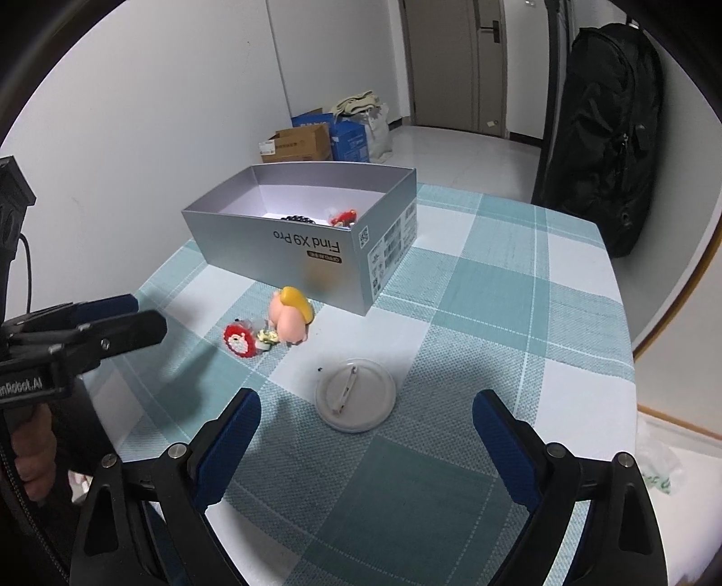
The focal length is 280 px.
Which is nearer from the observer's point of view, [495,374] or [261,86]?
[495,374]

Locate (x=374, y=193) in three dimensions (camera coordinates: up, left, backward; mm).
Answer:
(97, -5, -211)

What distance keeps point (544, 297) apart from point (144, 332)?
241mm

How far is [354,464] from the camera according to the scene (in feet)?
0.38

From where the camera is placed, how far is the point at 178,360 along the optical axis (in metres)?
0.16

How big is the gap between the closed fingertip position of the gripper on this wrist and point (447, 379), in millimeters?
41

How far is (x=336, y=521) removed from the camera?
0.316 feet

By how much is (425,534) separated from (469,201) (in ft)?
0.93

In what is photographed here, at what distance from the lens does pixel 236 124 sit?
33.02 inches

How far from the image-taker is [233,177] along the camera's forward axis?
22.9 cm

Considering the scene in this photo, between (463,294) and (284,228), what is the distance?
0.12 meters

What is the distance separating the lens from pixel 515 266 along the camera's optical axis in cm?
18.8

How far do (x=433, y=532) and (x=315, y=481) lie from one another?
5.8 cm

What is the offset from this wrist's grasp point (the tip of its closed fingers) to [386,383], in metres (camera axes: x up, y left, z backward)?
(0.000, -0.008, -0.010)

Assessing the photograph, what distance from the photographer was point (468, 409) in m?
0.13

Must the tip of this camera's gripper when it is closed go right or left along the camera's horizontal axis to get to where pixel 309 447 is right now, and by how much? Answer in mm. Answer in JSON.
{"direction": "left", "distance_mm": 30}

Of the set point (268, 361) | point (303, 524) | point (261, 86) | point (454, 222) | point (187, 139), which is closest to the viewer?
point (303, 524)

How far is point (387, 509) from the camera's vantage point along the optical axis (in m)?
0.10

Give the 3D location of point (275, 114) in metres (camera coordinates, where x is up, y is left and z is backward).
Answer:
(0.907, 0.421, -0.980)

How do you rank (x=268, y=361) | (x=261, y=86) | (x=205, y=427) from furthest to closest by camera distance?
(x=261, y=86), (x=268, y=361), (x=205, y=427)

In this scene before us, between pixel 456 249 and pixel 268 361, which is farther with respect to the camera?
pixel 456 249

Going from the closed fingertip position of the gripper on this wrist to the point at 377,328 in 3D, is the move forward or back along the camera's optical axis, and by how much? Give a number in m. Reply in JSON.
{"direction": "forward", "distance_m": 0.037}

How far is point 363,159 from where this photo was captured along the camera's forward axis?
1.27m

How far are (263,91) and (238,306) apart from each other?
4.003ft

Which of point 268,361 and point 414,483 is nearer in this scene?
point 414,483

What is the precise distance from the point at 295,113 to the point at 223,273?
130.2 centimetres

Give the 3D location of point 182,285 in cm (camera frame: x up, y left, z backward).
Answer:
(2.7, 17.6, -22.2)
